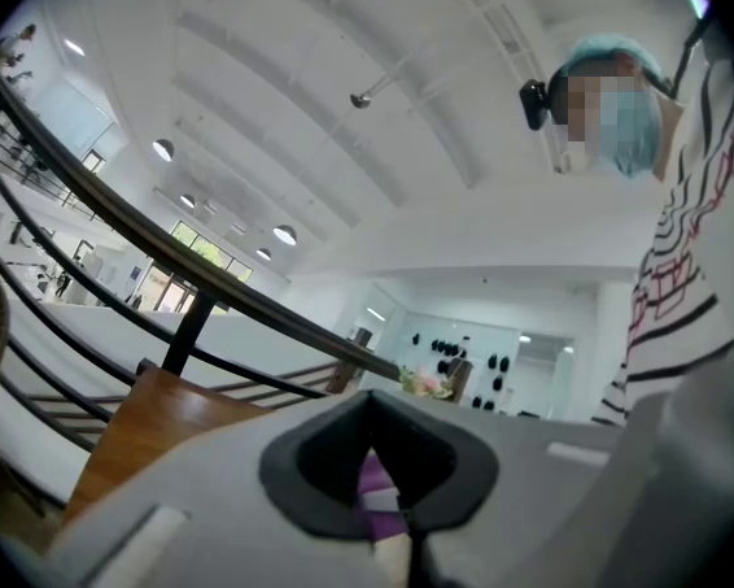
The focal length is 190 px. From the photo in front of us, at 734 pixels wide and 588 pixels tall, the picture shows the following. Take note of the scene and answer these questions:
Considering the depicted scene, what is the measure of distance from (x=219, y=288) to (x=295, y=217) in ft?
18.23

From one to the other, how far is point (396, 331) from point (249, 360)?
3.87 m

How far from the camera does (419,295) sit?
5221mm

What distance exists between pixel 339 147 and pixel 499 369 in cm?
524.4

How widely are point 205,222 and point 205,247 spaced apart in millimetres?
758

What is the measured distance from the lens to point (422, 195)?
3634 millimetres

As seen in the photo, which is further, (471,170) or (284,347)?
(471,170)

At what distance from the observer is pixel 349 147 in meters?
3.15

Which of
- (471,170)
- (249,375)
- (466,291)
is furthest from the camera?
(466,291)

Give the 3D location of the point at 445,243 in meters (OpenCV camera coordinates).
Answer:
(1.169, -0.756, 2.770)

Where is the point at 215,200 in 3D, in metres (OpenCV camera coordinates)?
(-4.555, -2.860, 4.724)

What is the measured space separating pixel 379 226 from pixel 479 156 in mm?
2438

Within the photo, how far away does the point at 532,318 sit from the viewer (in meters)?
3.22

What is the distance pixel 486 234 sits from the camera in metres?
2.32

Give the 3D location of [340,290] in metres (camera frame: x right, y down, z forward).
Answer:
(-0.602, -0.089, 4.410)

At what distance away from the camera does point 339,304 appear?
4.22 metres

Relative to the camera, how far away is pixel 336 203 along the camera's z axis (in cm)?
455.2

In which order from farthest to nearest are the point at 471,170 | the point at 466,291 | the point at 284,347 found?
the point at 466,291 > the point at 471,170 > the point at 284,347

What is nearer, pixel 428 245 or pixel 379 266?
pixel 428 245

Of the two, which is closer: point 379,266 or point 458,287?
point 379,266

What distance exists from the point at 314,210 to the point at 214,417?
17.405 ft

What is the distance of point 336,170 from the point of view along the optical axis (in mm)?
3721

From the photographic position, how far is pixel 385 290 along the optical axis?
476.6cm
